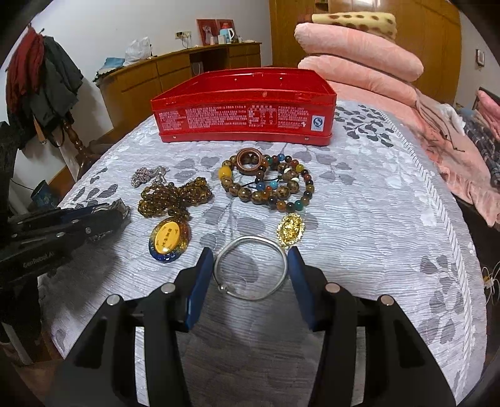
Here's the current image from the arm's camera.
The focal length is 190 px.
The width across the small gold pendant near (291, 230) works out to 24mm.
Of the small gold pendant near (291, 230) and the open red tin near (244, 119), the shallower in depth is the small gold pendant.
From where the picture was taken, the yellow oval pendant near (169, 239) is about 134mm away.
